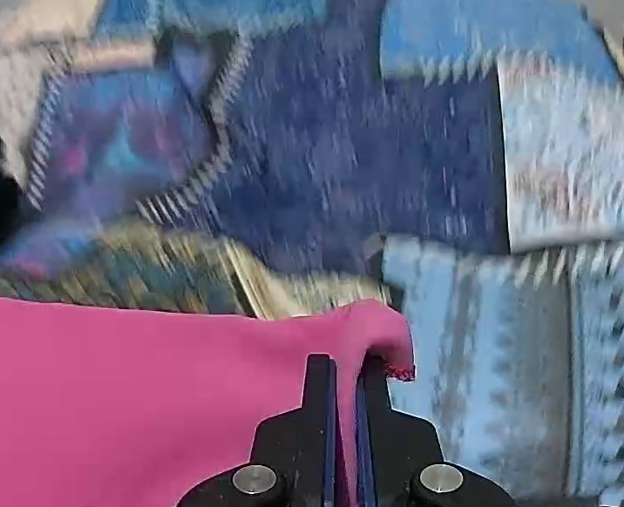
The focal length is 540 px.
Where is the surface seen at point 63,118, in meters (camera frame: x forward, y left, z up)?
(0.457, 0.234, 0.125)

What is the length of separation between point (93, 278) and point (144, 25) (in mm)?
344

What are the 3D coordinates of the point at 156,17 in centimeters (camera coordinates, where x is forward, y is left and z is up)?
(49.6, 16.1, 23.9)

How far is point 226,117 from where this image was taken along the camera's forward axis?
1.342 feet

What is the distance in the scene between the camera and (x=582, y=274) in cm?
25.1

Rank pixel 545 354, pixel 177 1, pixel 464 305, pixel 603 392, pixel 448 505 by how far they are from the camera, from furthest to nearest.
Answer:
pixel 177 1
pixel 464 305
pixel 545 354
pixel 603 392
pixel 448 505

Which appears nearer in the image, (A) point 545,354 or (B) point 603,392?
(B) point 603,392

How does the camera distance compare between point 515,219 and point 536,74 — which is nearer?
point 515,219

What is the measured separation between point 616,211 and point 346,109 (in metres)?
0.207

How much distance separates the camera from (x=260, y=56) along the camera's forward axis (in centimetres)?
43.9

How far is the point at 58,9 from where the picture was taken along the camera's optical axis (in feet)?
1.725

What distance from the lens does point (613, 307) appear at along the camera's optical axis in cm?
23.3

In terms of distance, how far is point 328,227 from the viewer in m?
0.310

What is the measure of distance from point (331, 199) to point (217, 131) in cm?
12.2

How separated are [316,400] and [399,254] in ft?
0.660

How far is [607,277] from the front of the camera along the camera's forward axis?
244mm

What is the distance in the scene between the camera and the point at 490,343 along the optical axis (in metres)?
0.247

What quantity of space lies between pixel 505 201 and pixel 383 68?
0.157m

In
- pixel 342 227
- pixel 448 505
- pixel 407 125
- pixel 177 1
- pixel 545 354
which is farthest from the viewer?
pixel 177 1

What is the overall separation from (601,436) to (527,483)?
39 mm

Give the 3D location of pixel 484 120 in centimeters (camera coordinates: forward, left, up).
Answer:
(33.7, -11.3, 8.8)

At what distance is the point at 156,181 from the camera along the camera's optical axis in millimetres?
366

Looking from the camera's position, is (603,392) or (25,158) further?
(25,158)
